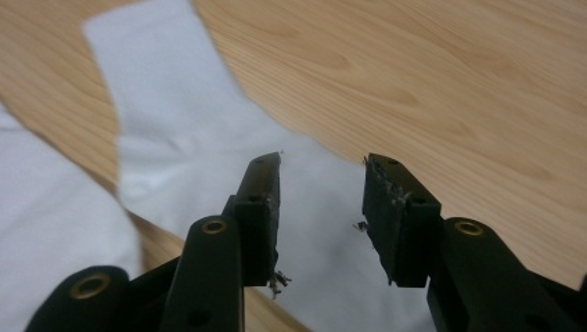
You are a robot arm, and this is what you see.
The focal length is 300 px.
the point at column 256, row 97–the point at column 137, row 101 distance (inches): 2.8
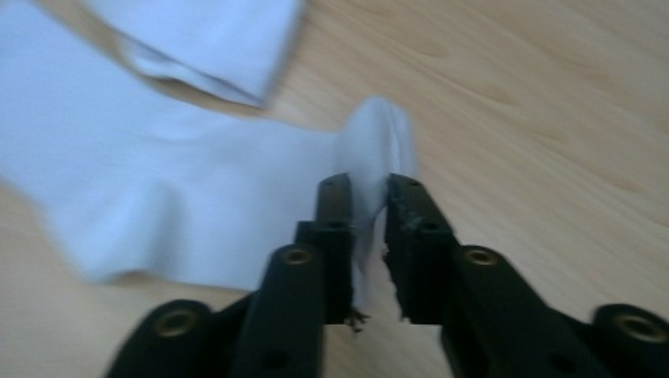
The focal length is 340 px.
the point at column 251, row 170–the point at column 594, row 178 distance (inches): 7.4
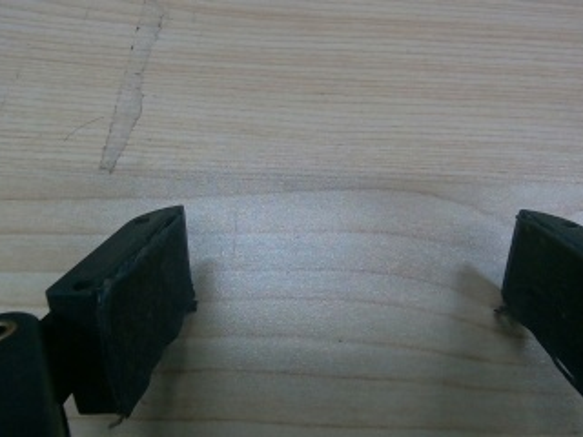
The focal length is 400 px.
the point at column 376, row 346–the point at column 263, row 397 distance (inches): 1.1
